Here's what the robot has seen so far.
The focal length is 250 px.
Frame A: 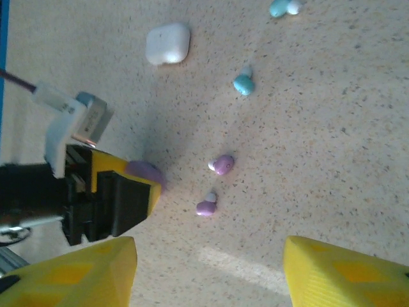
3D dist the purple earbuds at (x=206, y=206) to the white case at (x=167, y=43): 18.5 centimetres.
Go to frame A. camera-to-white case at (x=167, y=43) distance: 28.2 centimetres.
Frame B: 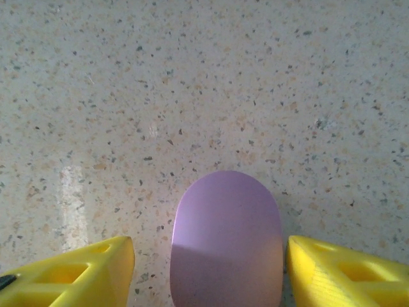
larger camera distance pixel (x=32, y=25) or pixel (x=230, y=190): Pixel (x=32, y=25).
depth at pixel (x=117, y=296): 7.8 centimetres.
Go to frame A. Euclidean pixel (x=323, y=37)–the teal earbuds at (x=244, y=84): 7.7 centimetres.
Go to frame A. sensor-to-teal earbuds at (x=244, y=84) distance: 23.9 centimetres.
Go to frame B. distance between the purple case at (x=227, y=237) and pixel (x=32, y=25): 18.2 centimetres.
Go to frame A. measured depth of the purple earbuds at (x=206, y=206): 26.0 centimetres.
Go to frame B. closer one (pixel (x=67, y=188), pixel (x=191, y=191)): Pixel (x=191, y=191).
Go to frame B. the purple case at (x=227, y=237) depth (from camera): 8.8 centimetres.
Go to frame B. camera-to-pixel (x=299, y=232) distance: 11.4 centimetres.
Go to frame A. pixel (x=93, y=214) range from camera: 21.9 centimetres.
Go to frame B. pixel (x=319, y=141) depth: 13.0 centimetres.
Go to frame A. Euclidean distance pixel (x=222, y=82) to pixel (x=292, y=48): 7.6 centimetres.
